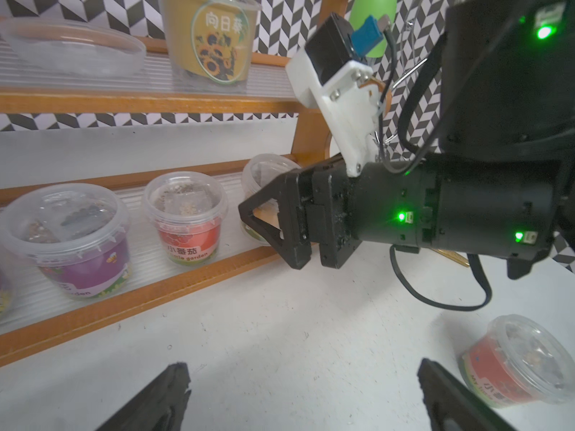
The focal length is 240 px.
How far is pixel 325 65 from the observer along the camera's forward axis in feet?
0.544

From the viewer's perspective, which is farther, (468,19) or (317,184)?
(317,184)

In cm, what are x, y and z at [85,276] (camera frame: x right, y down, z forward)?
(-15.0, 4.3, 18.0)

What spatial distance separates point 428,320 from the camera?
10.91 inches

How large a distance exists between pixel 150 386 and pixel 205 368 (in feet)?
0.459

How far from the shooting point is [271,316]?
24.1 centimetres

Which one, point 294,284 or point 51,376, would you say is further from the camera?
point 294,284

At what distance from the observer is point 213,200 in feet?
0.757

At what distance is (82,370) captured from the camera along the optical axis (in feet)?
0.589

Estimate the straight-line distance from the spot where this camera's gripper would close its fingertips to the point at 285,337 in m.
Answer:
0.148

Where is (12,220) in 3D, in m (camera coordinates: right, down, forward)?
(-0.184, 0.003, 0.166)

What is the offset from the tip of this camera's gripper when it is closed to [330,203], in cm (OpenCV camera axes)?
(2.6, -6.3, 6.3)

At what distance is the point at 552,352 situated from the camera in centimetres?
20.6

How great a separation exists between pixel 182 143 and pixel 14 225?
30.1cm

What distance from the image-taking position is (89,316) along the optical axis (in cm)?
18.8

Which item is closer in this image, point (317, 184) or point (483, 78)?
point (483, 78)

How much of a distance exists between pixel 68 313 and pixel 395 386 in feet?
0.934

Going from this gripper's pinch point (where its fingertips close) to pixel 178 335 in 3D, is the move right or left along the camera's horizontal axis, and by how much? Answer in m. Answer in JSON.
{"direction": "left", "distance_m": 0.099}

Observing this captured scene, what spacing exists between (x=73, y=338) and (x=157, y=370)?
6.6 cm

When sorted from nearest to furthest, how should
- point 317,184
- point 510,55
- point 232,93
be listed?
point 510,55 → point 317,184 → point 232,93

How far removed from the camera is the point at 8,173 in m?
0.307

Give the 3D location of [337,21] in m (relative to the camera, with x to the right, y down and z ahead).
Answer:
(0.033, -0.116, 0.162)

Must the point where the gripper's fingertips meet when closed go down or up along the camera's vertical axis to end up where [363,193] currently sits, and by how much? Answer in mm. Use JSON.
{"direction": "up", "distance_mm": 70}

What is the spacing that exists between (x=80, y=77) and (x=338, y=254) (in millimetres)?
201

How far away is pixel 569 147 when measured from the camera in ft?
0.342

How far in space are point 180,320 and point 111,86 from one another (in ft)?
0.585

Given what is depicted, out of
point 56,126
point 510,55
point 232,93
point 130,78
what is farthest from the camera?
point 56,126
